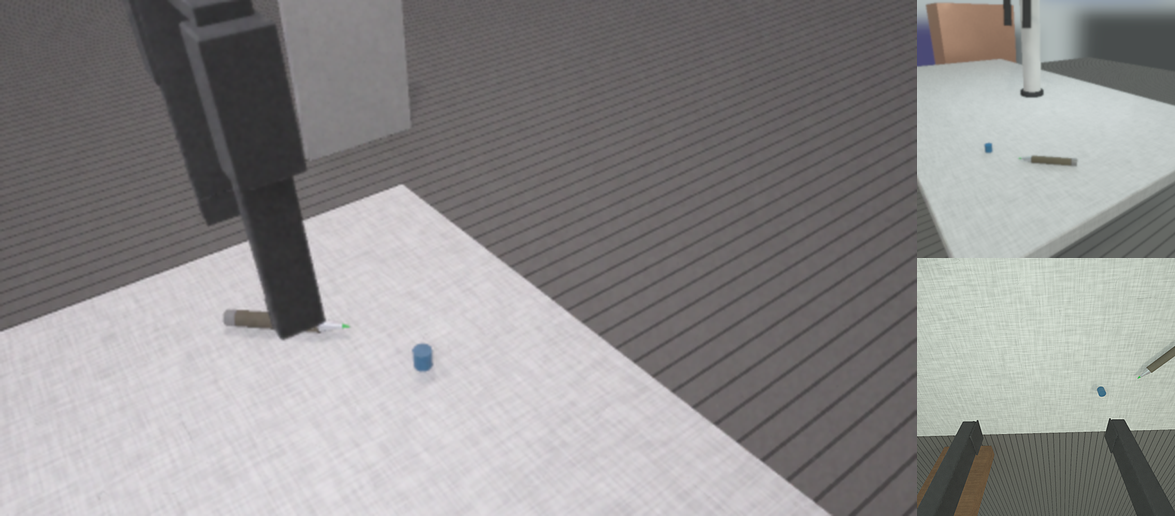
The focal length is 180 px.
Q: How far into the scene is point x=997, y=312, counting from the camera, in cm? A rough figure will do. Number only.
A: 32
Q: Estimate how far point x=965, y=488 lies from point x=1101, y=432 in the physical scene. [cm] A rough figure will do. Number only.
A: 111
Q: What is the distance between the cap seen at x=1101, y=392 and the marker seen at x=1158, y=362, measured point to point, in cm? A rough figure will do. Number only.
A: 13
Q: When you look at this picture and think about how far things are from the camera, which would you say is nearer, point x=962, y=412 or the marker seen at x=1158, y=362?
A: marker seen at x=1158, y=362
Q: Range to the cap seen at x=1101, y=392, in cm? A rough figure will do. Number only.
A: 40
